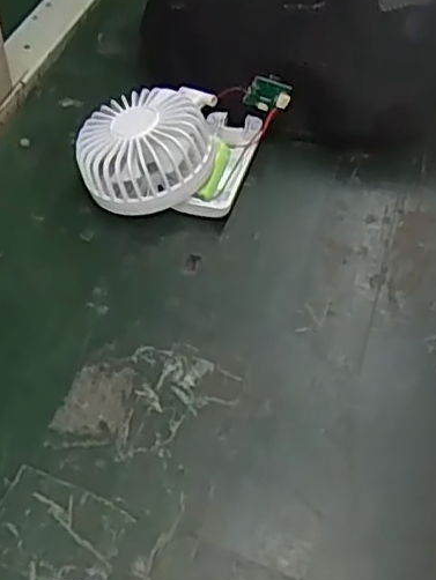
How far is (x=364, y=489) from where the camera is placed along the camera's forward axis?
1.175 feet

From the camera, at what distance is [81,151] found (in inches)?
17.47

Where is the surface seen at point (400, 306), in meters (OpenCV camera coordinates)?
(0.107, 0.009, 0.422)

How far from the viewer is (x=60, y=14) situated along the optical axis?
0.59m

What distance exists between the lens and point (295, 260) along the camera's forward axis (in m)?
0.44

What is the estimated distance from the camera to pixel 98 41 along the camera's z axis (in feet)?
1.87

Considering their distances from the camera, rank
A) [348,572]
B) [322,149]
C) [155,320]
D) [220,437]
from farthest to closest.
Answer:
1. [322,149]
2. [155,320]
3. [220,437]
4. [348,572]

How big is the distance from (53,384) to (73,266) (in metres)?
0.08

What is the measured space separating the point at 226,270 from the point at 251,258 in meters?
0.02

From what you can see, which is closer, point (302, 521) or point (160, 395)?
point (302, 521)

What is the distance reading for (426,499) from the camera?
356mm

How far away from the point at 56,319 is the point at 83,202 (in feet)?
0.30

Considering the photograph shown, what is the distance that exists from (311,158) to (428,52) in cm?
11.5

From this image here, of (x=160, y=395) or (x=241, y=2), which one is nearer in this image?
(x=160, y=395)

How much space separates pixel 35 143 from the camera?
502mm

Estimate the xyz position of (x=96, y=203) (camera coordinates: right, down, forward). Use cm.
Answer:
(-8.0, -5.7, 46.0)

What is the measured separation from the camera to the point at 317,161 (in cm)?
49.9

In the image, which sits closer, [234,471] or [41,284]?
[234,471]

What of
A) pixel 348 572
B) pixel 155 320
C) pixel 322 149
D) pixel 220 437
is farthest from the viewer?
pixel 322 149

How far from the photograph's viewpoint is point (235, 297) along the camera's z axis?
0.43m

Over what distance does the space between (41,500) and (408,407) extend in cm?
19.4

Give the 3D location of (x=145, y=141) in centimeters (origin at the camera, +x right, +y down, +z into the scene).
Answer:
(-4.5, -9.2, 42.8)

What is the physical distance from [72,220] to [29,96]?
0.456 feet
